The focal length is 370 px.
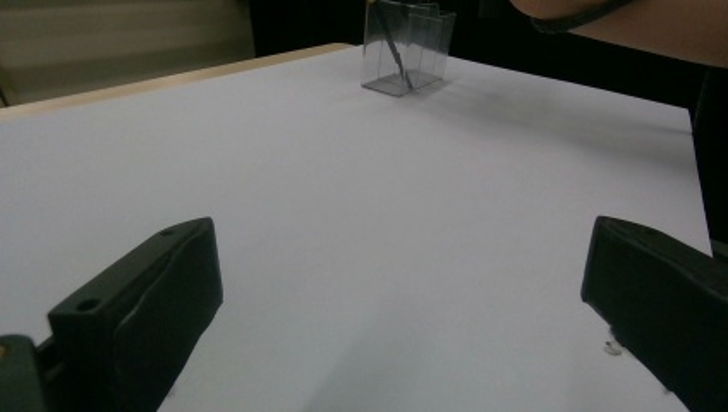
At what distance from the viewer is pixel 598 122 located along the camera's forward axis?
1.422 ft

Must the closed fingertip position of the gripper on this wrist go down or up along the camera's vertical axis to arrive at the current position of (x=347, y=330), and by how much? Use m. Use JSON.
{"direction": "down", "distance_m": 0.050}

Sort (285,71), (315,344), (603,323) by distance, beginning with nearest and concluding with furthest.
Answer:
(315,344) < (603,323) < (285,71)

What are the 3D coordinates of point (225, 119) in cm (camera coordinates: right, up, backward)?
(-13.2, 8.3, -35.4)

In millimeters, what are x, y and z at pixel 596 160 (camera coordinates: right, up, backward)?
(219, 43, -349)

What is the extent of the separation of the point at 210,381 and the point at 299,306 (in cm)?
5.0

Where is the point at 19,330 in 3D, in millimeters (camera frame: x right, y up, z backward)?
(-146, -53, -157)

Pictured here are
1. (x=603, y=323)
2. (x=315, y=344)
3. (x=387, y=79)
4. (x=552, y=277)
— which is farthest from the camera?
(x=387, y=79)

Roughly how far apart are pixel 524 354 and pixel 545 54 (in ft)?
2.737

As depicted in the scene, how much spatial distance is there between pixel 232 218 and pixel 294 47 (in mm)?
1260

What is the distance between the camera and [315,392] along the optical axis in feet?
0.478

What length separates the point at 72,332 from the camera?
5.3cm

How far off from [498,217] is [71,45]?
1.527 m

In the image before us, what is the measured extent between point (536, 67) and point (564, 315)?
805 millimetres

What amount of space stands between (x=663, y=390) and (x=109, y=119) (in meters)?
0.430

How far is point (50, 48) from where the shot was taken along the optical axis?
1181 millimetres

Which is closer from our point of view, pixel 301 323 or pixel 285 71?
pixel 301 323

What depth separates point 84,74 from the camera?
1282mm

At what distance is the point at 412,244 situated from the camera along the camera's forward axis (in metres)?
0.225

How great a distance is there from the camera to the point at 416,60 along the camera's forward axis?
1.462 ft

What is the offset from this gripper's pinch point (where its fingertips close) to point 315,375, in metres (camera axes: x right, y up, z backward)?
(-0.030, -0.062, -0.038)

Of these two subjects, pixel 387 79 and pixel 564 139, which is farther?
pixel 387 79

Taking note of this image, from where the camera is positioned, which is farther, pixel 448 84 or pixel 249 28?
pixel 249 28

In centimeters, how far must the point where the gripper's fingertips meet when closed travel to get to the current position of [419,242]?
11.8

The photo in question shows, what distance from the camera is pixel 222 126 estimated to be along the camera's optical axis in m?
0.342

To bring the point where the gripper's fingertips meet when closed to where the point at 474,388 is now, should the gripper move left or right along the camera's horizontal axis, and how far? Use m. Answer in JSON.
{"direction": "right", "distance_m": 0.036}

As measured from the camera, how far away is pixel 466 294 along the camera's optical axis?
7.72 inches
